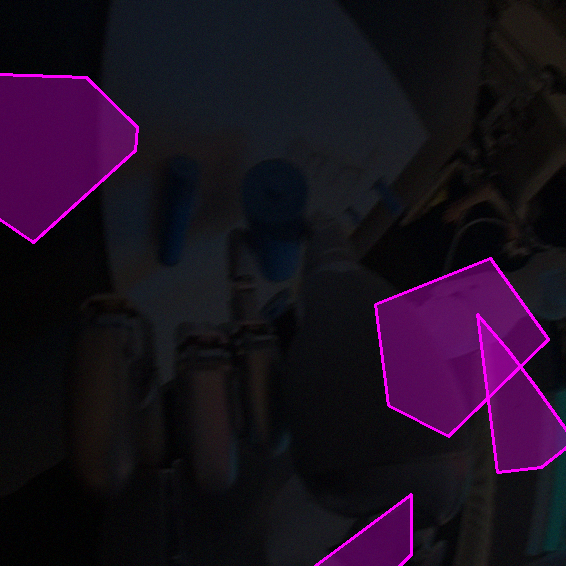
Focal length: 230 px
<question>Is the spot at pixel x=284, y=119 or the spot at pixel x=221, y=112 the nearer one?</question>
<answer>the spot at pixel x=221, y=112</answer>
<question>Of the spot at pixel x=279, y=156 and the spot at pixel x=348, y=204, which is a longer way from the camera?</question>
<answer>the spot at pixel x=348, y=204</answer>
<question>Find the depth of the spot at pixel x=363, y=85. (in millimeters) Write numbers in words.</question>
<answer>one hundred twenty-two millimetres</answer>
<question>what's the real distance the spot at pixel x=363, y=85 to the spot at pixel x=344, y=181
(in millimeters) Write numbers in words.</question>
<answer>sixty-one millimetres</answer>
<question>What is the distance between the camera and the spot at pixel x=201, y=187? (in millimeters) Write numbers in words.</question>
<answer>one hundred ten millimetres</answer>
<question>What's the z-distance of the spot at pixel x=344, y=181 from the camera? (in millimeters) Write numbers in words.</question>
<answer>one hundred sixty-seven millimetres</answer>
